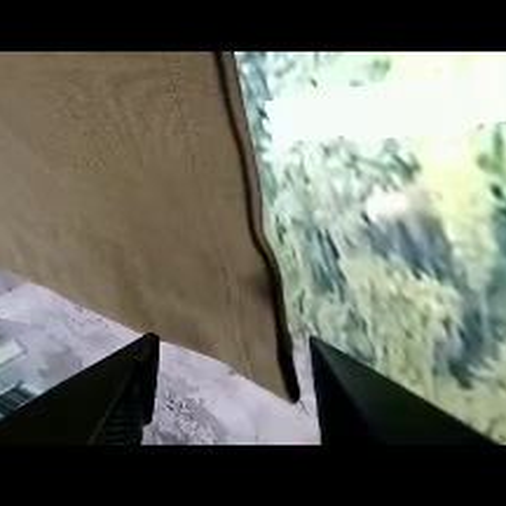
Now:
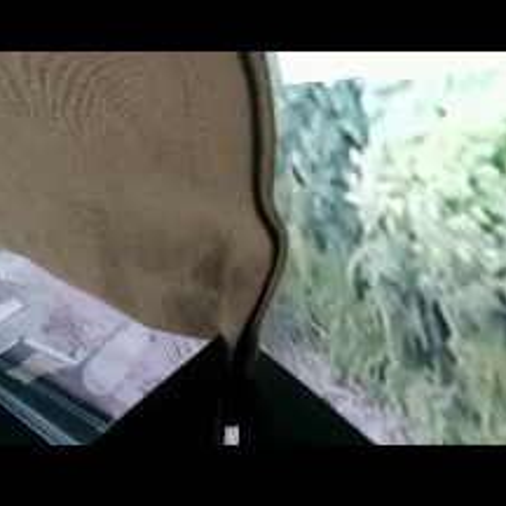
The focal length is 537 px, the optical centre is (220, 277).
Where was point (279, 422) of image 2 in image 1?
on the gripper
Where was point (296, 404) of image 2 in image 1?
on the gripper
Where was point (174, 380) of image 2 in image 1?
on the gripper
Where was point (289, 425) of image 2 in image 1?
on the gripper
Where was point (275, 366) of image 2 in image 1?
on the gripper
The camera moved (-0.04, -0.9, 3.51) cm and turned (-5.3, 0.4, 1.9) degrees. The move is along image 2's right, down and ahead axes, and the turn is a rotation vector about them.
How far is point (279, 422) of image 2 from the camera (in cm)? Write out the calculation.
Same point in image 1: it moves with the camera, so can't triangulate
Depth by eye ≈ 10.7 cm
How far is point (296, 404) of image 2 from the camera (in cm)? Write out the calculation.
Same point in image 1: it moves with the camera, so can't triangulate
Depth by eye ≈ 11.5 cm
